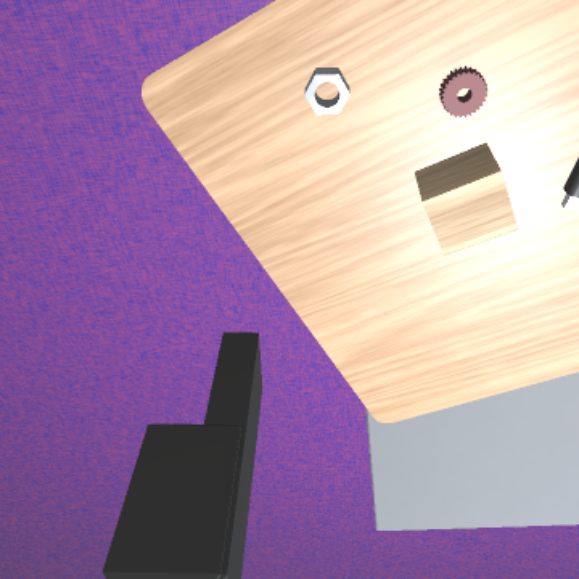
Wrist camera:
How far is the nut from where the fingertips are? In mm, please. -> about 253 mm
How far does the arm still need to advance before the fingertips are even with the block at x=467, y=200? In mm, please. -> about 217 mm
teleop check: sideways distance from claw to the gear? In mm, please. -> right by 58 mm
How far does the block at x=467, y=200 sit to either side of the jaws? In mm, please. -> right by 68 mm
